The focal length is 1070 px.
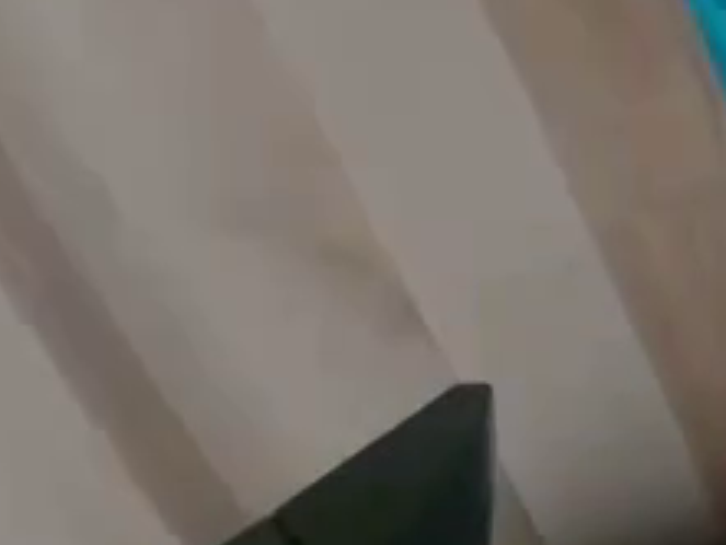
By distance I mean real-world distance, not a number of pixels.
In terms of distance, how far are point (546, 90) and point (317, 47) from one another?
0.161 ft

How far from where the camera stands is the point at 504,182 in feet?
0.762

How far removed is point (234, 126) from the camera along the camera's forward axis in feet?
0.789

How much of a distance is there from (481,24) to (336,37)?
31 mm

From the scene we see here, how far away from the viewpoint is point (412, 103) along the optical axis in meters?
0.230

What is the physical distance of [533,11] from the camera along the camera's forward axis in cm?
21.7

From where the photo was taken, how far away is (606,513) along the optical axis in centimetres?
26.0

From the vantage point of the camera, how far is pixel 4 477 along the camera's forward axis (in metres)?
0.290

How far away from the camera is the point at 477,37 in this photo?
0.726 feet

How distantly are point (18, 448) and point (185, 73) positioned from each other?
0.108 meters

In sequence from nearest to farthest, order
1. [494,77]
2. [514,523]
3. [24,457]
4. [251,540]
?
[251,540], [494,77], [514,523], [24,457]

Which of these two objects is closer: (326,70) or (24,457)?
(326,70)

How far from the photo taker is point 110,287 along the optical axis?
0.862 ft

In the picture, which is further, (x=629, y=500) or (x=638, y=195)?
(x=629, y=500)

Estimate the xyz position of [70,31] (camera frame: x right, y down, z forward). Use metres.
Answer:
(-0.060, -0.051, 0.240)

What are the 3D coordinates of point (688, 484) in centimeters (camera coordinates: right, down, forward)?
(7.9, 5.2, 25.2)

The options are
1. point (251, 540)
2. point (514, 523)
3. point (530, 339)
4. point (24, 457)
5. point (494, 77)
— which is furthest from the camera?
point (24, 457)

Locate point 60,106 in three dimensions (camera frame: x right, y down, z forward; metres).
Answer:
(-0.063, -0.036, 0.247)

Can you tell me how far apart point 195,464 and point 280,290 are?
54 mm

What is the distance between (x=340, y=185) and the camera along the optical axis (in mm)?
241

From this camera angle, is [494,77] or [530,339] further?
[530,339]

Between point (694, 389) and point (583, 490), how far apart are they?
39 millimetres

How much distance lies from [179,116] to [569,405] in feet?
0.359
